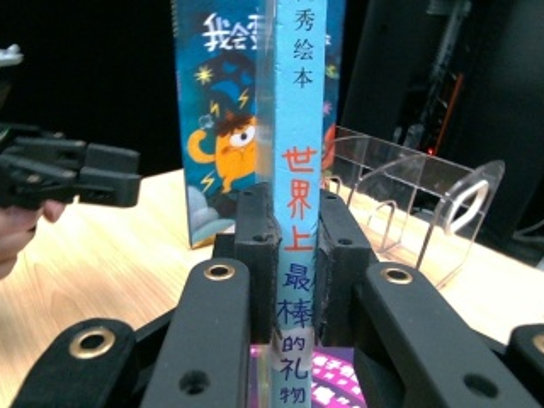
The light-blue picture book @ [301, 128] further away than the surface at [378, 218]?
No.
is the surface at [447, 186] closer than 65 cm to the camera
Yes.
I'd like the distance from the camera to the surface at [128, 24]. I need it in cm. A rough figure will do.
96
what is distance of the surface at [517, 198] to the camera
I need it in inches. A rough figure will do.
58
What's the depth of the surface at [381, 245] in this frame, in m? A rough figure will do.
0.46
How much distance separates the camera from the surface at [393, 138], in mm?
1573
